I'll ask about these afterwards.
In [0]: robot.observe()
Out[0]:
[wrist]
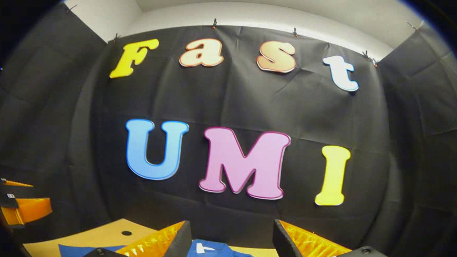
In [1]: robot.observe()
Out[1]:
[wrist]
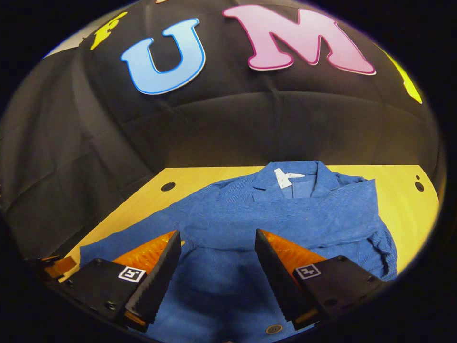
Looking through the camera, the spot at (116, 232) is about 0.298 m away.
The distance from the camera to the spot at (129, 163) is 0.661 m.
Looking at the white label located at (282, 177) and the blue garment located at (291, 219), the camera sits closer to the blue garment.
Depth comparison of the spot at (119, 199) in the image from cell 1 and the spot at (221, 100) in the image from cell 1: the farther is the spot at (119, 199) in the image from cell 1.
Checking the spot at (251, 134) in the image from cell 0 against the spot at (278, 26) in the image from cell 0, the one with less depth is the spot at (251, 134) in the image from cell 0.
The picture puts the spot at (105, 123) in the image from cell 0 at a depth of 0.843 m.
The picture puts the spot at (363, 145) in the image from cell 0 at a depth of 0.660 m.
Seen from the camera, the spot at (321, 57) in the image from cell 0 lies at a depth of 0.827 m.
